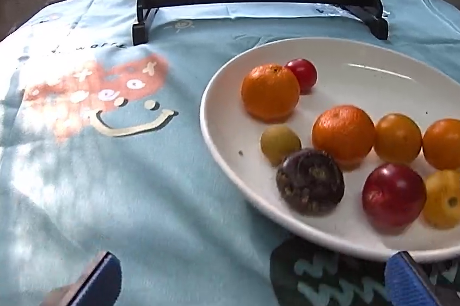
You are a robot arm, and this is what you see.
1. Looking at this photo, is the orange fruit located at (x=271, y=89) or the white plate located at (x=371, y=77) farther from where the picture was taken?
The white plate.
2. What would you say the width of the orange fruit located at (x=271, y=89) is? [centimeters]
~4.5cm.
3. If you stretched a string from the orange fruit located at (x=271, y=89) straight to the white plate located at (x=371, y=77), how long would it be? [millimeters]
~134mm.
